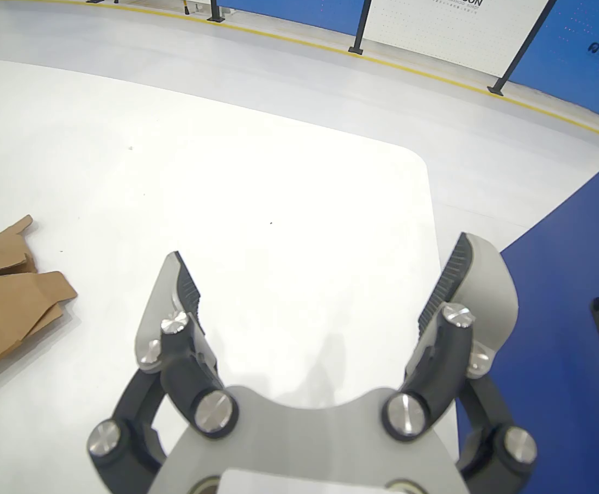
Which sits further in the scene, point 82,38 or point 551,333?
point 82,38

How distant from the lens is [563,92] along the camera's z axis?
2174 millimetres

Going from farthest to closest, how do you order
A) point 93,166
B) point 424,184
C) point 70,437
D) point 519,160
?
point 519,160
point 424,184
point 93,166
point 70,437

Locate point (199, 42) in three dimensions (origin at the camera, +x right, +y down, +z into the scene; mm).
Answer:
(-885, -1845, 2247)

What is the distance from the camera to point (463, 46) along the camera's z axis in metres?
2.169

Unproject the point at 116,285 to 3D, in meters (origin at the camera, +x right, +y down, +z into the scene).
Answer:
(-0.186, 0.039, 0.270)

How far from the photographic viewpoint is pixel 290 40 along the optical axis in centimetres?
246.7

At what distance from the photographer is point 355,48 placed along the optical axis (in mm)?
2458

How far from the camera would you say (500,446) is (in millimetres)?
62

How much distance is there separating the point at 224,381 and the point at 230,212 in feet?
0.654

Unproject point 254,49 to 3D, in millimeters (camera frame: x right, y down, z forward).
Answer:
(-394, -1787, 2276)

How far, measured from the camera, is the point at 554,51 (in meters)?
1.946

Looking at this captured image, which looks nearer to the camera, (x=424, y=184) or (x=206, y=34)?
(x=424, y=184)

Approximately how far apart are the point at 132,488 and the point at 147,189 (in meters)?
0.358

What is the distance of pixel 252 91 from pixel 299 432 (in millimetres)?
2171

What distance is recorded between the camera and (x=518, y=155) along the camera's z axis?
185.2 cm

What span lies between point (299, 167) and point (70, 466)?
406 mm

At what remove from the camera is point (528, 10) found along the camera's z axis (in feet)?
5.895

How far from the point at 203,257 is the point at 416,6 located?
2.892 m

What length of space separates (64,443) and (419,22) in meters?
3.127

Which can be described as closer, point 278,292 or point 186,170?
point 278,292

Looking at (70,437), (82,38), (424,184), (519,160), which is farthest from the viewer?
(82,38)

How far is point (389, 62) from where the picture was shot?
242.2 centimetres
